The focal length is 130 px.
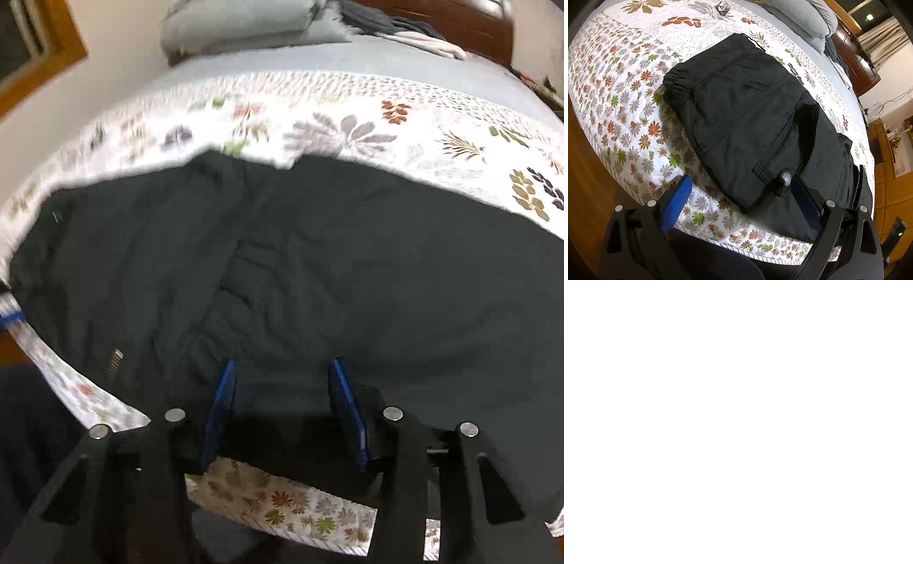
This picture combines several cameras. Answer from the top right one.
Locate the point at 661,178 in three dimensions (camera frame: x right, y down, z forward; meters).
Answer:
(-0.075, 0.034, 0.105)

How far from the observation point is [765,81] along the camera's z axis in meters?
0.133

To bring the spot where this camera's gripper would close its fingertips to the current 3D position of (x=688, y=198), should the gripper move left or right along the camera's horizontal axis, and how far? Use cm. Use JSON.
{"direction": "left", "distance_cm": 5.1}

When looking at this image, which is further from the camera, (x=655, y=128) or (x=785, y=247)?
(x=785, y=247)

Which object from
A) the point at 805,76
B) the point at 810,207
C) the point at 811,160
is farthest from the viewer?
the point at 805,76

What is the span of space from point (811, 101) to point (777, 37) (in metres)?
0.447

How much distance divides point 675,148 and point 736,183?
65 millimetres

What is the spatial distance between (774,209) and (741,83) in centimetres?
12.6

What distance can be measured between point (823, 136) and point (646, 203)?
193mm

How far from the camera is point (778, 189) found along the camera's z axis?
0.394 feet

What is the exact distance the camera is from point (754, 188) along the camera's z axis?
4.40 inches

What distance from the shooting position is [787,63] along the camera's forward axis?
327 millimetres

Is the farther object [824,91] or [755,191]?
[824,91]

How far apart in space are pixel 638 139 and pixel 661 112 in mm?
35

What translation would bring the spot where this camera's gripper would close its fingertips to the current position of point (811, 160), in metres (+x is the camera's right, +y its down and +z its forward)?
(0.078, -0.013, 0.003)

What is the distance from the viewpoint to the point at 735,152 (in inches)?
4.19

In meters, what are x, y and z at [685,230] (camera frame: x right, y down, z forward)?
(-0.056, 0.090, 0.103)

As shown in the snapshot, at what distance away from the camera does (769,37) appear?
1.165ft

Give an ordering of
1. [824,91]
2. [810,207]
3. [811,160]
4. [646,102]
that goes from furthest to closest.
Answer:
[824,91]
[811,160]
[646,102]
[810,207]

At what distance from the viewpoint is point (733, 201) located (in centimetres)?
11.3

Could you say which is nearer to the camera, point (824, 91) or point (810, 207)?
point (810, 207)

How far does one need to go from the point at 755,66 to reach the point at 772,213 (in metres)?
0.156

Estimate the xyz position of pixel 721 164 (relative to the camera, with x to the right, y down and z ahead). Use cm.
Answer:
(-1.5, 1.7, 10.0)

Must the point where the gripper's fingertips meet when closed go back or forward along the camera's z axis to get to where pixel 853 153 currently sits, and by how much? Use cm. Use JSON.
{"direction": "forward", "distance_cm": 27.5}

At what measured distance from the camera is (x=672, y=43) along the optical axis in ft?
0.426

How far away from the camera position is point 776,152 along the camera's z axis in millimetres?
126

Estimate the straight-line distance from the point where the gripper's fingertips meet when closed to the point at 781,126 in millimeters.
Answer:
66
